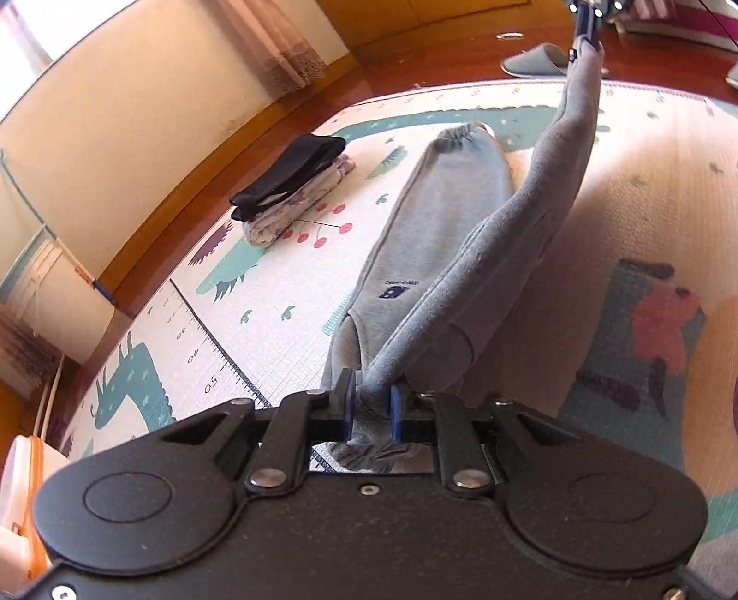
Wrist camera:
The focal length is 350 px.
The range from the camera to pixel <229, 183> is 113.5 centimeters.
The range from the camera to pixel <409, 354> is 14.5 centimeters.
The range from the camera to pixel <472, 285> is 14.2 centimeters.
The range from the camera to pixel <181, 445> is 6.4 centimeters.
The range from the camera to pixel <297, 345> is 40.6 centimeters.
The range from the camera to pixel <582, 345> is 24.1 centimeters.
